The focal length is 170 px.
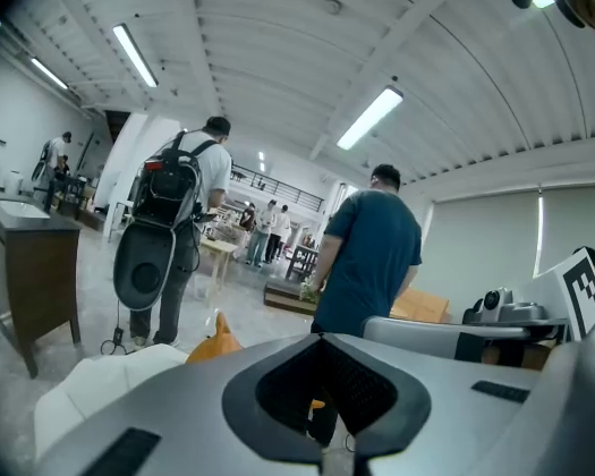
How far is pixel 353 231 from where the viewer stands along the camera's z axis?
76.8cm

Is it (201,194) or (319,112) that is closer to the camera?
(201,194)

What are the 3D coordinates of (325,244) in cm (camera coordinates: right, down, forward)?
(13.6, 3.0, 82.0)

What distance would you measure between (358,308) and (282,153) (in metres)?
3.19

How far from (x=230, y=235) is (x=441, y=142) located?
3.99m

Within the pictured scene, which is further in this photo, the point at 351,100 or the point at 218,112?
the point at 218,112

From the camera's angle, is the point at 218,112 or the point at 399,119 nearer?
the point at 399,119

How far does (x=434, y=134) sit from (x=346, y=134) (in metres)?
1.14

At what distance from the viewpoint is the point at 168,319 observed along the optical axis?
99.3 cm

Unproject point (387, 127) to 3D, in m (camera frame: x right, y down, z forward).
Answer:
(1.148, -1.503, 1.887)

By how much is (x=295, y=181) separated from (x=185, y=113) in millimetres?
3413

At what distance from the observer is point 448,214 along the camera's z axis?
2104mm

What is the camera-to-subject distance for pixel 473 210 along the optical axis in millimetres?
1700

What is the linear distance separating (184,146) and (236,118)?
2627 millimetres

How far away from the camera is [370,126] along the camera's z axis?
1607mm

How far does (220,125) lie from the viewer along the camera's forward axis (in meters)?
1.05

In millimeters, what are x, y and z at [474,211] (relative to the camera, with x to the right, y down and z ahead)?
(2464, -419, 1676)

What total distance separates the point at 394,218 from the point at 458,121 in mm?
1832

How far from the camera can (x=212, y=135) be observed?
1.05 meters

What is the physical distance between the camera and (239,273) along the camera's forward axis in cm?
310.6

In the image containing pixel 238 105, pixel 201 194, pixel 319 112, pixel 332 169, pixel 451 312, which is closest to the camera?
pixel 201 194

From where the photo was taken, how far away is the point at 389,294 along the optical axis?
2.445ft

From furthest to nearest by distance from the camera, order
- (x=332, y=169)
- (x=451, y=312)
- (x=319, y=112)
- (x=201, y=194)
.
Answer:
(x=332, y=169) > (x=319, y=112) > (x=451, y=312) > (x=201, y=194)
